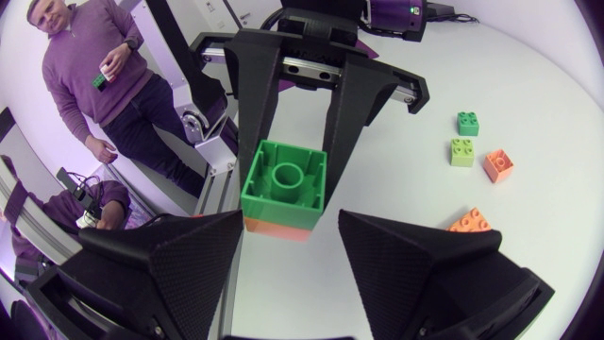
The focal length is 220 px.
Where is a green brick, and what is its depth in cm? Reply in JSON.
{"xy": [284, 187], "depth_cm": 8.5}
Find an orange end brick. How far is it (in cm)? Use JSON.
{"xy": [473, 223], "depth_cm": 14.8}
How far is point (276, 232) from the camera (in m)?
0.100
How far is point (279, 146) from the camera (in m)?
0.096
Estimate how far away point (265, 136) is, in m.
0.106
